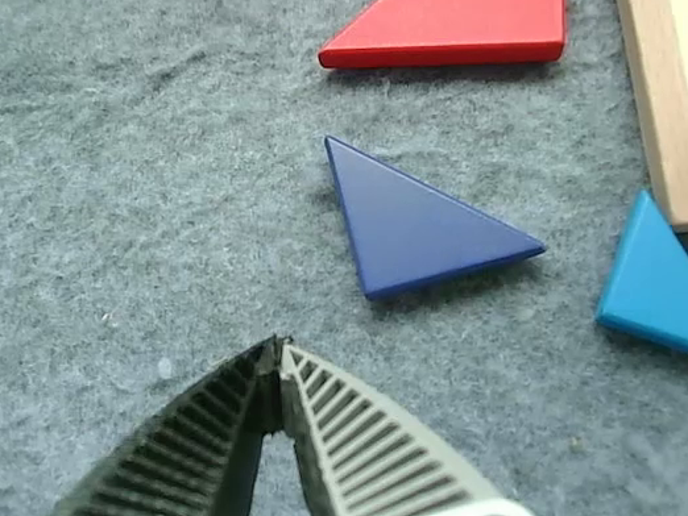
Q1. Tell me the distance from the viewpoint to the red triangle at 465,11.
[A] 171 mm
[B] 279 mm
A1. A

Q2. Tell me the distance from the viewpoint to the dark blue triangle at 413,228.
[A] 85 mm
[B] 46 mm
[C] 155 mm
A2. C

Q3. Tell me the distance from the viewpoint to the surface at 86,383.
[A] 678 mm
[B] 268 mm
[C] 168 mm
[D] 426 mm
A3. C

